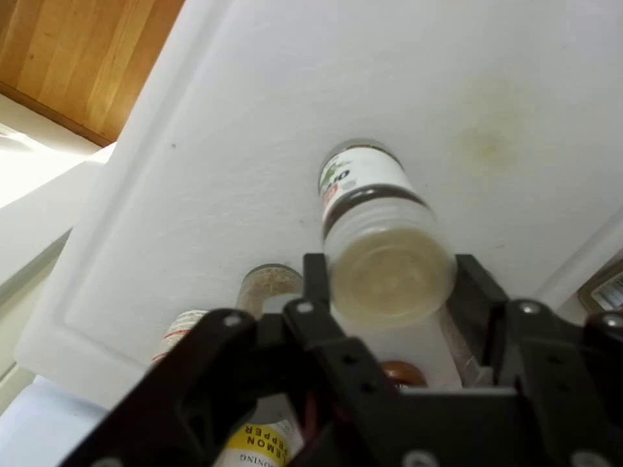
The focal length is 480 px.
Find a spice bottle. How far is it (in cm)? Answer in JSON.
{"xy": [389, 255], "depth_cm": 16.5}
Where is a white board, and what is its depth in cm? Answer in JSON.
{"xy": [533, 101], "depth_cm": 25.6}
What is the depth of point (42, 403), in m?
0.383
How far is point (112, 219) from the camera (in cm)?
29.7
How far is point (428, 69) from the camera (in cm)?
25.1
